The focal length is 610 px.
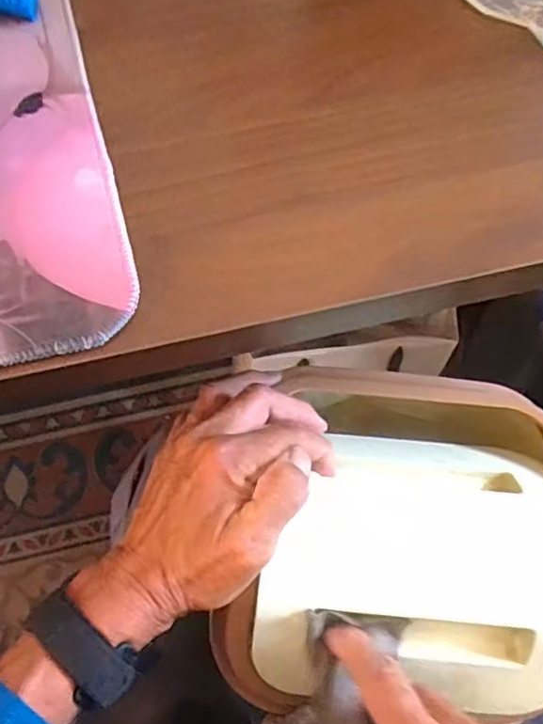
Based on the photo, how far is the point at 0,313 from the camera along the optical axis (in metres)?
0.272

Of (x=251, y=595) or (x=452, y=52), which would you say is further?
(x=452, y=52)

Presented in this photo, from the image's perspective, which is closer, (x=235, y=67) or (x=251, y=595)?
(x=251, y=595)

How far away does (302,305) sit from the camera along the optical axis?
28.6 centimetres

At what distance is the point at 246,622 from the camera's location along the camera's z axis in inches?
12.63

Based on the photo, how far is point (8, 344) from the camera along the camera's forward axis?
264 mm

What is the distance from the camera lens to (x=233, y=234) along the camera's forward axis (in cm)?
30.5

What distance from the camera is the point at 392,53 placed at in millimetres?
371

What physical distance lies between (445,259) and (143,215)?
147mm

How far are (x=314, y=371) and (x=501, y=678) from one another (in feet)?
0.711

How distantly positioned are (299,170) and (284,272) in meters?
0.064

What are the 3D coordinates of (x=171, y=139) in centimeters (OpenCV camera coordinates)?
(-5.4, -11.7, 33.3)

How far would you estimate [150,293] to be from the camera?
285 mm

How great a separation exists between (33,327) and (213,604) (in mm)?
161

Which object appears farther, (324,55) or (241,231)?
(324,55)

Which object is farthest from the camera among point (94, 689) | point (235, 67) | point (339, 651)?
point (235, 67)

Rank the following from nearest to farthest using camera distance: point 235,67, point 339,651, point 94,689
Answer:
point 94,689, point 339,651, point 235,67

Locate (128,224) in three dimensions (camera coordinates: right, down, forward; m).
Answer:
(-0.071, -0.067, 0.302)

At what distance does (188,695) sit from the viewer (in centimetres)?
38.5

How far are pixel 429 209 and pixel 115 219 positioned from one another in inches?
6.11

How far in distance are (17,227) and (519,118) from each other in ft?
0.877

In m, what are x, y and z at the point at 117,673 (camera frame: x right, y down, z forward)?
(-0.073, 0.149, 0.274)

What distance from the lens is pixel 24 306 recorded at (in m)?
0.275
